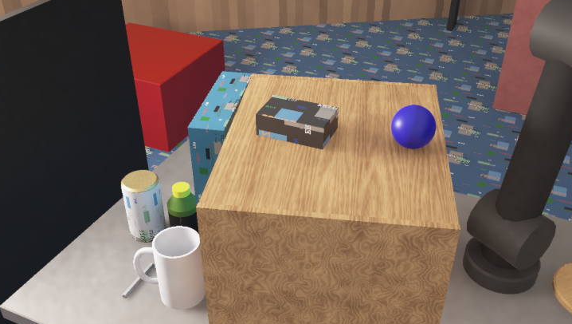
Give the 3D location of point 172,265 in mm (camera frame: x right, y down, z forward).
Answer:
(-173, 157, 895)

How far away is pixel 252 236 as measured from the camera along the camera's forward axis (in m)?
0.67

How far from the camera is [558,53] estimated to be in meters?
0.81

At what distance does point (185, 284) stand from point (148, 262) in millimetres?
148

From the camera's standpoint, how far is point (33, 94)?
116.3 centimetres

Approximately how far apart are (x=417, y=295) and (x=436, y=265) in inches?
2.09

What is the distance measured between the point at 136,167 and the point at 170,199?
0.54 metres

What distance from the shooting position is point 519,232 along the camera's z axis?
0.91 metres

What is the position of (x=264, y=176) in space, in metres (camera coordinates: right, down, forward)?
(-0.026, 0.018, 0.711)

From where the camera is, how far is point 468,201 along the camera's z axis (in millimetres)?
1185

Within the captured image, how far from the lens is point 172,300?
94.0 centimetres

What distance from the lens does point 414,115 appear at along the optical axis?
28.65 inches

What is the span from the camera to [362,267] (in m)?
0.68

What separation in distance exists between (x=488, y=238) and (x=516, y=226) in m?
0.05

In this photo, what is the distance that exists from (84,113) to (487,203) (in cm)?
87.1

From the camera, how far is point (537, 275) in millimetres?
979

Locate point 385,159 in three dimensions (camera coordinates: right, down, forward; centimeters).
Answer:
(12.7, -0.3, 74.2)
